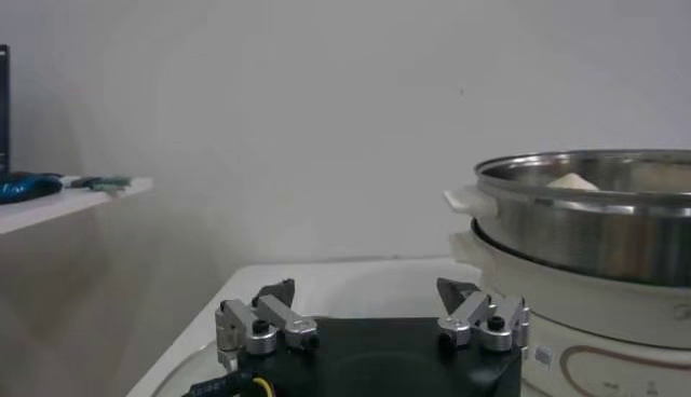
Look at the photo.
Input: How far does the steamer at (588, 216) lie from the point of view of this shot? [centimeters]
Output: 27.9
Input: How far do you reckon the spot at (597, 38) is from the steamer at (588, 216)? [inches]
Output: 20.3
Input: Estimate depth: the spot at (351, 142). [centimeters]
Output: 68.7
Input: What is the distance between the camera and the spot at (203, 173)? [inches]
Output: 28.2
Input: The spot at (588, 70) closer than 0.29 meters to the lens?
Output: no
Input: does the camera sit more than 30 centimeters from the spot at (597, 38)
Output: yes
